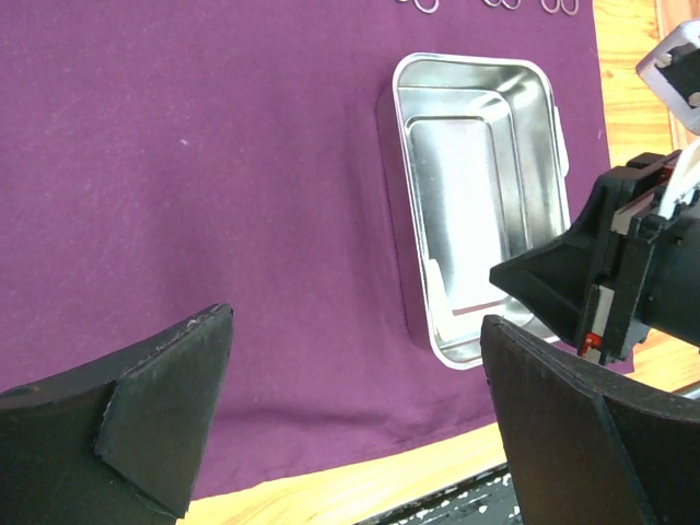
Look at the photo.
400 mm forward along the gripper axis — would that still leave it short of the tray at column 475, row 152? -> no
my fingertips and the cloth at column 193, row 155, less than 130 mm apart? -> no
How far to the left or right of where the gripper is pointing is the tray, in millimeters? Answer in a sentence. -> Taken left-right from the claw, the tray is located 103 mm right.
